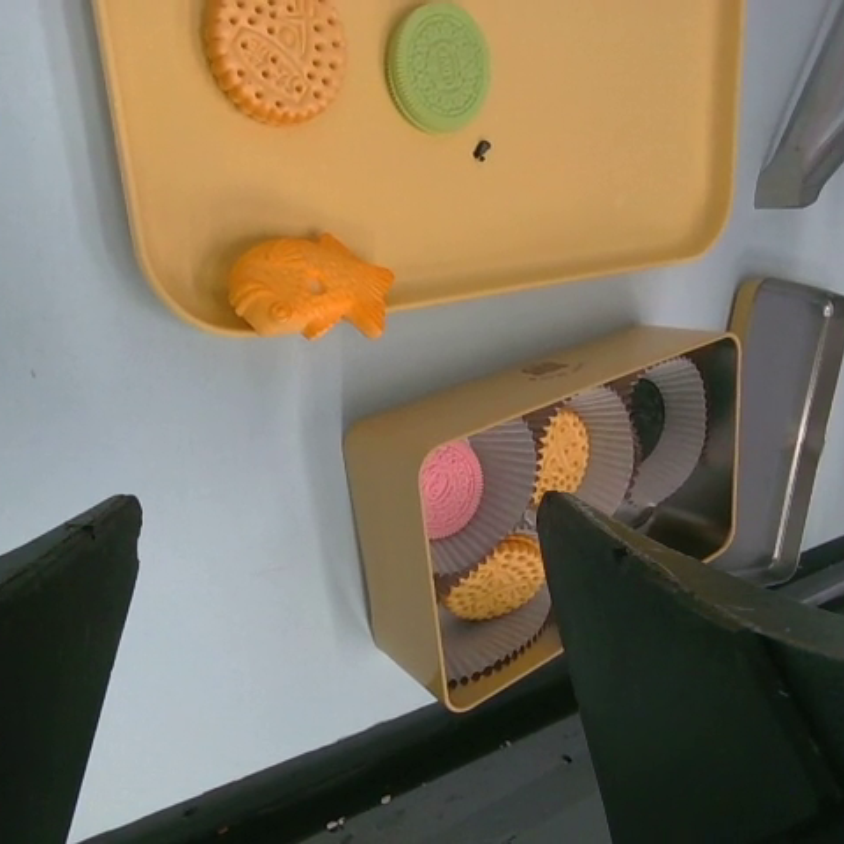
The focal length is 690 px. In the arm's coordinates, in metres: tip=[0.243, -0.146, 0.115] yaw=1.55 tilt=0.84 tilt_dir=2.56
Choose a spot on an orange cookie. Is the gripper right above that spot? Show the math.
Orange cookie: pixel (275, 51)
Going straight down, the gripper lands at: (183, 427)
Error right in the picture ≈ 0.031 m
Error up in the picture ≈ 0.122 m
Picture right, in the arm's axes = (cos(yaw), sin(yaw)) = (cos(1.55), sin(1.55)) = (0.021, 1.000)
Picture up, in the arm's axes = (-sin(yaw), cos(yaw)) = (-1.000, 0.021)
Move = error right × picture right + error up × picture up = 0.031 × (0.021, 1.000) + 0.122 × (-1.000, 0.021) = (-0.121, 0.034) m
New position = tip + move = (0.243, -0.146) + (-0.121, 0.034) = (0.122, -0.112) m
Distance to move = √((-0.121)² + 0.034²) = 0.126 m
Lined up (within 0.02 m)? 0.126 ≥ 0.02, so no
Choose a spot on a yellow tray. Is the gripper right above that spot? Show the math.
Yellow tray: pixel (607, 118)
Going straight down, the gripper lands at: (183, 427)
Error right in the picture ≈ 0.203 m
Error up in the picture ≈ 0.122 m
Picture right, in the arm's axes = (cos(yaw), sin(yaw)) = (cos(1.55), sin(1.55)) = (0.021, 1.000)
Picture up, in the arm's axes = (-sin(yaw), cos(yaw)) = (-1.000, 0.021)
Move = error right × picture right + error up × picture up = 0.203 × (0.021, 1.000) + 0.122 × (-1.000, 0.021) = (-0.118, 0.206) m
New position = tip + move = (0.243, -0.146) + (-0.118, 0.206) = (0.125, 0.060) m
Distance to move = √((-0.118)² + 0.206²) = 0.237 m
Lined up (within 0.02 m)? 0.237 ≥ 0.02, so no
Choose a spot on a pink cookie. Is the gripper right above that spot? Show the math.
Pink cookie: pixel (451, 470)
Going straight down, the gripper lands at: (183, 427)
Error right in the picture ≈ 0.104 m
Error up in the picture ≈ -0.026 m
Picture right, in the arm's axes = (cos(yaw), sin(yaw)) = (cos(1.55), sin(1.55)) = (0.021, 1.000)
Picture up, in the arm's axes = (-sin(yaw), cos(yaw)) = (-1.000, 0.021)
Move = error right × picture right + error up × picture up = 0.104 × (0.021, 1.000) + (-0.026) × (-1.000, 0.021) = (0.028, 0.103) m
New position = tip + move = (0.243, -0.146) + (0.028, 0.103) = (0.271, -0.043) m
Distance to move = √(0.028² + 0.103²) = 0.107 m
Lined up (within 0.02 m)? 0.107 ≥ 0.02, so no
